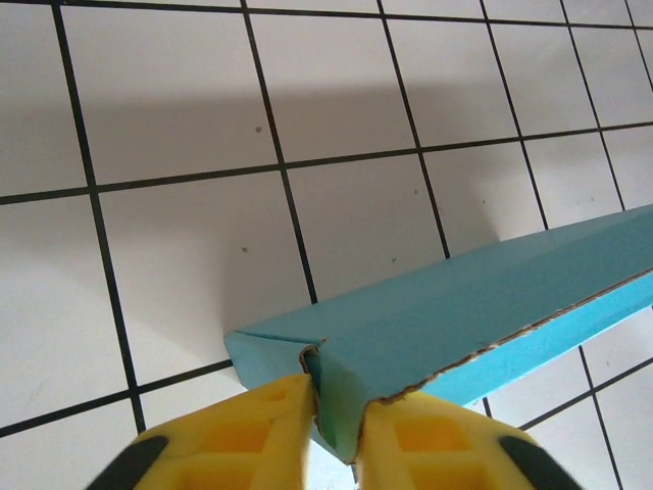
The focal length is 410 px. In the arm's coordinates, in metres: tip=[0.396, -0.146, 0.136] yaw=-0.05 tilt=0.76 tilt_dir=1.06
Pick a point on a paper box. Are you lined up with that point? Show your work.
Paper box: pixel (452, 329)
Where the gripper would land if it went straight down: (330, 394)
Gap right in the picture ~ 0.027 m
Gap up in the picture ~ 0.014 m
Picture right, in the arm's axes = (cos(yaw), sin(yaw)) = (cos(-0.05), sin(-0.05)) = (0.999, -0.050)
Picture up, in the arm's axes = (-sin(yaw), cos(yaw)) = (0.050, 0.999)
Move = gap right * picture right + gap up * picture up = 0.027 * (0.999, -0.050) + 0.014 * (0.050, 0.999) = (0.028, 0.013) m
New position = tip + move = (0.396, -0.146) + (0.028, 0.013) = (0.424, -0.133) m
Distance to move = sqrt(0.028**2 + 0.013**2) = 0.031 m
Lined up (within 0.02 m)? 0.031 >= 0.02, so no
